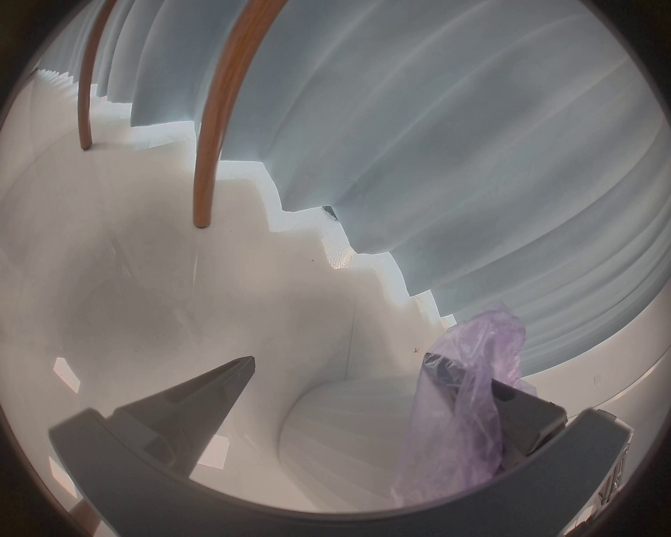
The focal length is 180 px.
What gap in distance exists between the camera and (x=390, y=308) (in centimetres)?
45.0

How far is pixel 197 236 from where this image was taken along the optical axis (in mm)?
238

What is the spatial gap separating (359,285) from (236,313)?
0.271 m

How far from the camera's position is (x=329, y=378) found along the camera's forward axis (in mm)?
264

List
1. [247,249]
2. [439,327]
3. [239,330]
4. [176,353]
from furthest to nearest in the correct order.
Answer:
1. [439,327]
2. [247,249]
3. [239,330]
4. [176,353]

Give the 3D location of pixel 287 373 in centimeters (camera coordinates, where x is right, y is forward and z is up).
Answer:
(-6.8, 23.0, -14.8)

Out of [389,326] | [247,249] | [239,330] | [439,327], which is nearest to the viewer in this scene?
[239,330]

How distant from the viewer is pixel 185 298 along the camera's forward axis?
193mm

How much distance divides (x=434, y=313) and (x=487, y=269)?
0.819 ft

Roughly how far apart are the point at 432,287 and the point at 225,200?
0.514 metres

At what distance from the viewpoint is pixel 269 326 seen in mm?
250

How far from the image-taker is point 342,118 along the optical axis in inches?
8.07

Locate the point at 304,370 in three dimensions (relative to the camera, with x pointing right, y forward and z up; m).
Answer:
(-0.046, 0.247, -0.152)

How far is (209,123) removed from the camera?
5.05 inches

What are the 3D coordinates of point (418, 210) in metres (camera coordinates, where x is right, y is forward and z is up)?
(0.146, 0.293, 0.103)

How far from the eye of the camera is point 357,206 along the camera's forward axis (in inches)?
14.69

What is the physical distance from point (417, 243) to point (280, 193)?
0.351 metres

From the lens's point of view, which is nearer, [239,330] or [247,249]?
[239,330]

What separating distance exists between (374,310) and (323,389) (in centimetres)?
22.0

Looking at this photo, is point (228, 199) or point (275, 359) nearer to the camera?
point (275, 359)

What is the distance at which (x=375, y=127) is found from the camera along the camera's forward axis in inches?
9.10

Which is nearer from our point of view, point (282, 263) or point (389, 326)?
point (282, 263)

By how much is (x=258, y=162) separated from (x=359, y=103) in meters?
0.303
